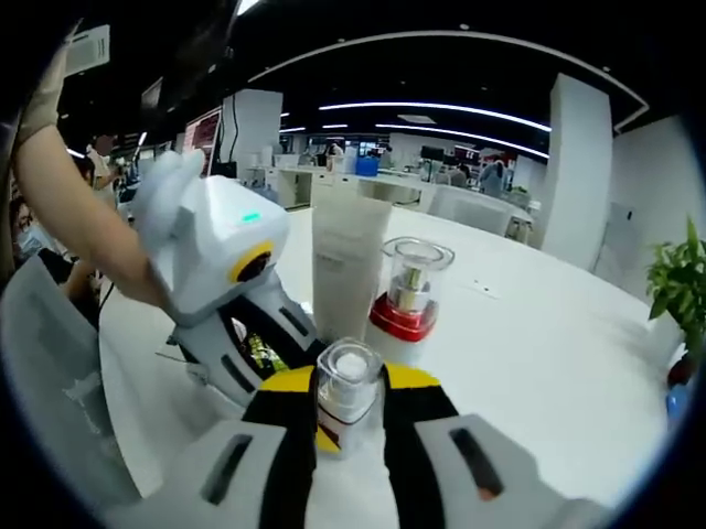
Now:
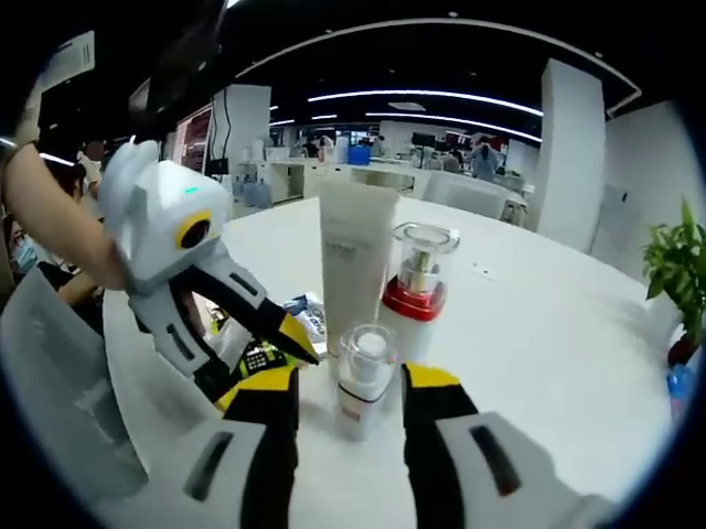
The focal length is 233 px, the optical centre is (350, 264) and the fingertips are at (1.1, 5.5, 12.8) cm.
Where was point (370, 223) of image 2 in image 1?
[361, 237]
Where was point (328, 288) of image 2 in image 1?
[316, 300]
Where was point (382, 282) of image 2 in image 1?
[371, 298]
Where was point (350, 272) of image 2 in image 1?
[339, 285]
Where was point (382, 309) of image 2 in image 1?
[369, 326]
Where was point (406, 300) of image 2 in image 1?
[394, 319]
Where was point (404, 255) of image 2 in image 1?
[394, 271]
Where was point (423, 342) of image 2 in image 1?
[410, 361]
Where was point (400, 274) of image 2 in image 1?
[390, 291]
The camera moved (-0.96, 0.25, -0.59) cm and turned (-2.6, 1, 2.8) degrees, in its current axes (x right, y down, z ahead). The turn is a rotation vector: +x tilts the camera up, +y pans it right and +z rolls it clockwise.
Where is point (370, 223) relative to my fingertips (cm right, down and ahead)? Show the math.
Same point in image 1: (361, 237)
Lens distortion: small
Corrected for the turn = (361, 237) rotated by (2.6, -1, -2.8) degrees = (355, 226)
Shift in x = 355 - 370 = -15 px
Pixels from centre = 355 - 350 = 5 px
Depth = (focal length × move right - pixels from centre × move ahead) / shift = (233 × (-0.96) - 5 × (-0.59)) / (-15) = (-223.68 - (-2.95)) / (-15) = -220.73 / (-15) = 14.7 cm
Right of the camera = (x - centre x) × depth / focal length = (370 - 350) × 14.7 / 233 = 1.3 cm
Down from the camera = (y - centre y) × depth / focal length = (223 - 264) × 14.7 / 233 = -2.6 cm
Offset = (right, down, depth) - fingertips = (1.3, -2.6, 14.7) - (1.1, 5.5, 12.8) = (0.2, -8.1, 1.9) cm
Between the fingers? no
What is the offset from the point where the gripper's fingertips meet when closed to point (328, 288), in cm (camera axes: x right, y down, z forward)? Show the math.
Same point in image 1: (316, 300)
Lens distortion: small
Corrected for the turn = (316, 300) rotated by (2.6, -1, -2.8) degrees = (314, 291)
Shift in x = 314 - 328 = -14 px
Pixels from centre = 314 - 350 = -36 px
Depth = (focal length × move right - pixels from centre × move ahead) / shift = (233 × (-0.96) - (-36) × (-0.59)) / (-14) = (-223.68 - 21.24) / (-14) = -244.92 / (-14) = 17.5 cm
Right of the camera = (x - centre x) × depth / focal length = (328 - 350) × 17.5 / 233 = -1.7 cm
Down from the camera = (y - centre y) × depth / focal length = (288 - 264) × 17.5 / 233 = 1.8 cm
Offset = (right, down, depth) - fingertips = (-1.7, 1.8, 17.5) - (1.1, 5.5, 12.8) = (-2.8, -3.7, 4.7) cm
Between the fingers? no
